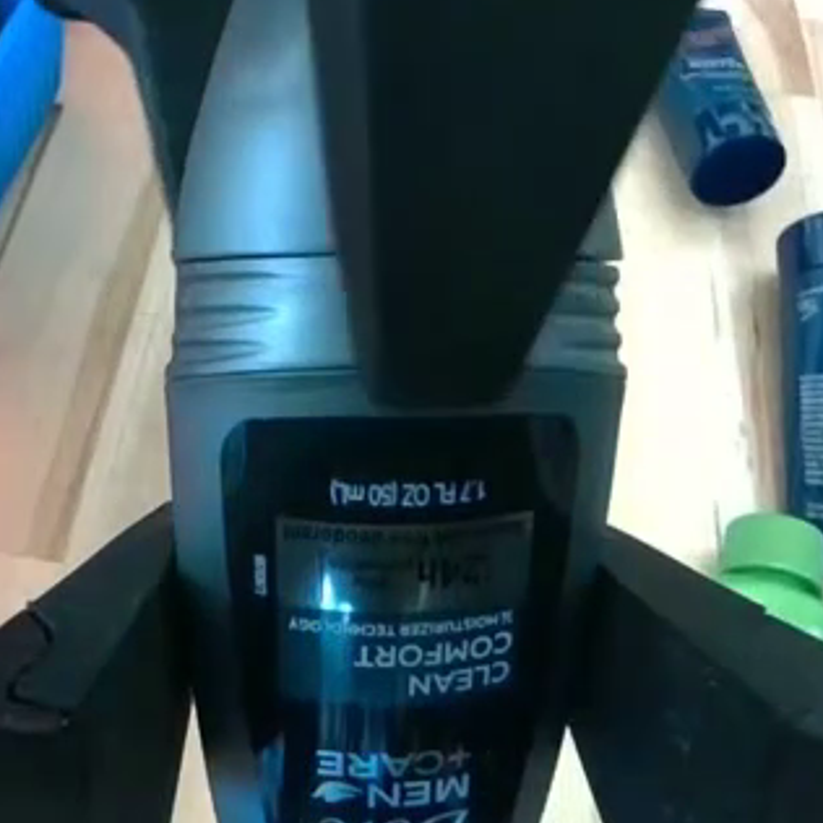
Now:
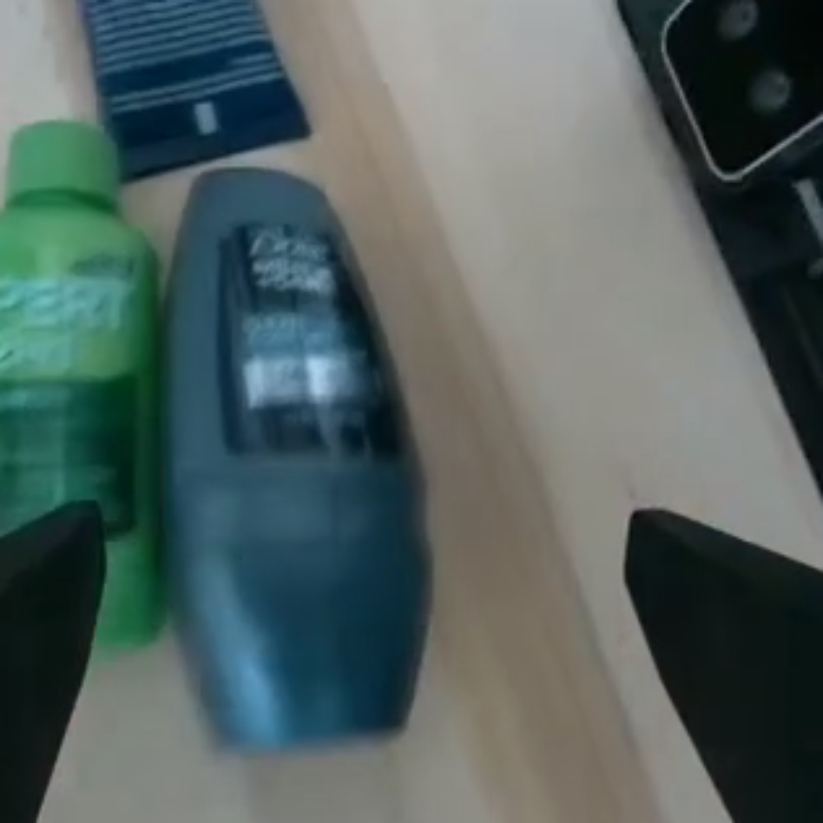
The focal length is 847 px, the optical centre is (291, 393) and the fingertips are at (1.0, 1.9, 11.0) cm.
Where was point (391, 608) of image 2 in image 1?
out of view
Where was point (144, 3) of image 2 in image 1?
out of view
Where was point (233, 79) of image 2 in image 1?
out of view
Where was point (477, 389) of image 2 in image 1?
out of view
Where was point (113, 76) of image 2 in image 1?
[816, 487]
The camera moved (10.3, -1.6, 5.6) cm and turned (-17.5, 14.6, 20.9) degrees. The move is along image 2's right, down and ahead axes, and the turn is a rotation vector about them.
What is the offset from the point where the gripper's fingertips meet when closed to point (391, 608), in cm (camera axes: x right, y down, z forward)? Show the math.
Match in image 1: out of view, so can't triangulate
Depth by eye: about 13.0 cm
Right of the camera = (x - centre x) * depth / focal length = (391 - 291) * 13.0 / 847 = 1.5 cm
Down from the camera = (y - centre y) * depth / focal length = (608 - 393) * 13.0 / 847 = 3.3 cm
Offset = (right, down, depth) - fingertips = (1.5, 3.3, 13.0) - (1.0, 1.9, 11.0) = (0.5, 1.4, 2.0) cm
Between the fingers? no
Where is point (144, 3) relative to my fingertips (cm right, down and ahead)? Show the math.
Match in image 1: out of view, so can't triangulate
Depth by eye: about 18.2 cm
Right of the camera = (x - centre x) * depth / focal length = (144 - 291) * 18.2 / 847 = -3.2 cm
Down from the camera = (y - centre y) * depth / focal length = (3 - 393) * 18.2 / 847 = -8.4 cm
Offset = (right, down, depth) - fingertips = (-3.2, -8.4, 18.2) - (1.0, 1.9, 11.0) = (-4.2, -10.3, 7.2) cm
Between the fingers? no
